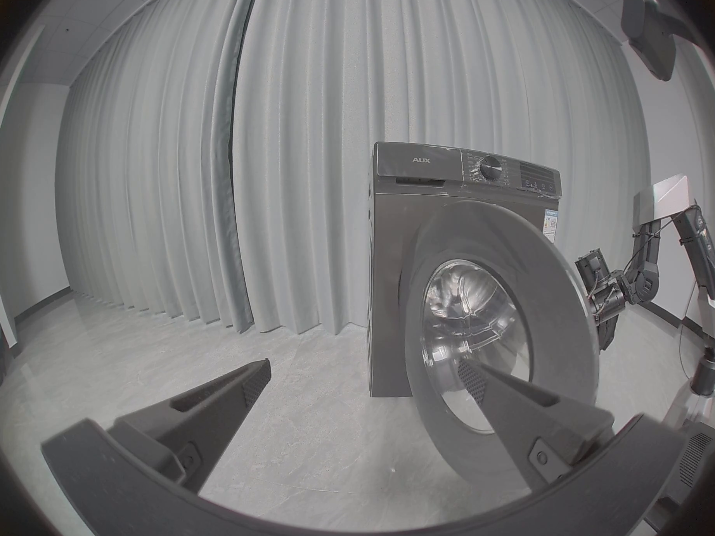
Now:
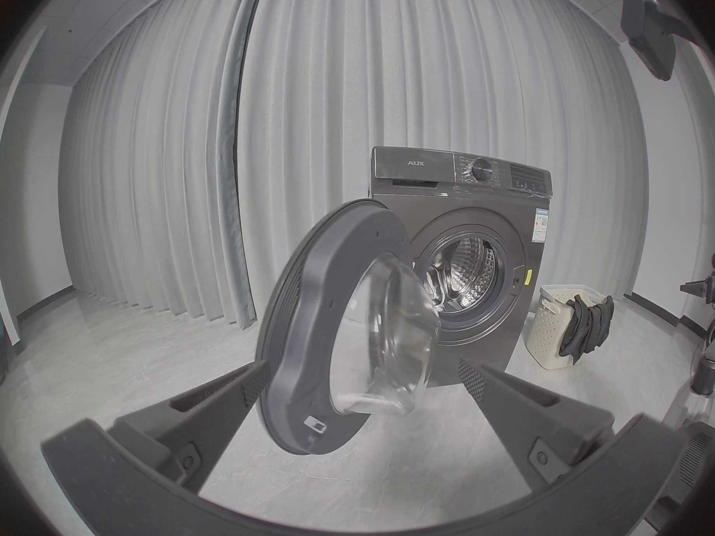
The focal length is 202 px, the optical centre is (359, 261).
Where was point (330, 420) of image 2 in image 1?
moved
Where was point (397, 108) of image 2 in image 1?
[399, 104]
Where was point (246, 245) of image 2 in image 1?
[242, 247]
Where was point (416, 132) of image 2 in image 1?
[418, 129]
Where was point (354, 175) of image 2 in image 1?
[353, 174]
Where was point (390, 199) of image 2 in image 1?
[393, 198]
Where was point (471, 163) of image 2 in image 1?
[480, 160]
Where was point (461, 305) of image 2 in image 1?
[464, 311]
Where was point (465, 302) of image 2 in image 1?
[469, 307]
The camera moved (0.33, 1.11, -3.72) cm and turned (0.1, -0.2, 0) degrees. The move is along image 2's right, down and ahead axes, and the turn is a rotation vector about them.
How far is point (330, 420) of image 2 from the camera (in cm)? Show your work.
In image 1: it moved, so can't triangulate
Depth by eye ≈ 23.1 cm
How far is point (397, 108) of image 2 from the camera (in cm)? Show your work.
In image 1: (399, 104)
Lens distortion: too large to triangulate
Depth by eye ≈ 83.0 cm
